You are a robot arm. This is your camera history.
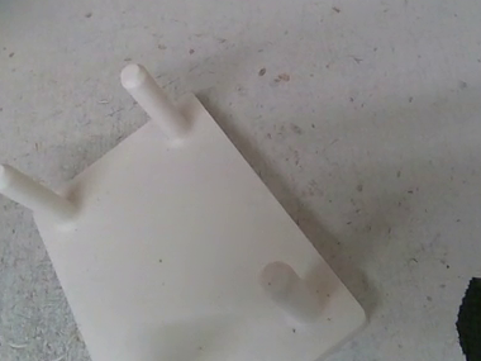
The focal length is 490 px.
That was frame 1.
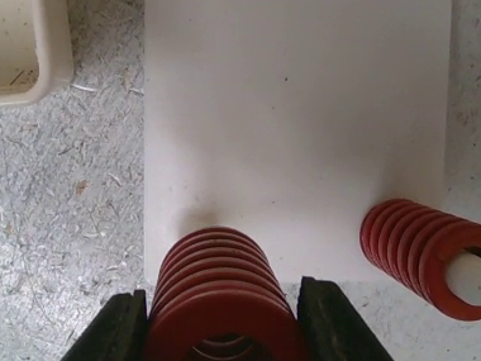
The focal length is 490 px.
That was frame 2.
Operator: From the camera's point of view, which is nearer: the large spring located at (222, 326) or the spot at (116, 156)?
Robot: the large spring located at (222, 326)
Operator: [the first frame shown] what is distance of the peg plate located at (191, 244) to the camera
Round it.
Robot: 25 cm
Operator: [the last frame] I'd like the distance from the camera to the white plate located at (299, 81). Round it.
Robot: 20 cm
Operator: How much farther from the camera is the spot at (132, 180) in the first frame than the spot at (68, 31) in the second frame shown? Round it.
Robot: 10 cm
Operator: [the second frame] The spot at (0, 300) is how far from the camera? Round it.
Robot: 20 cm
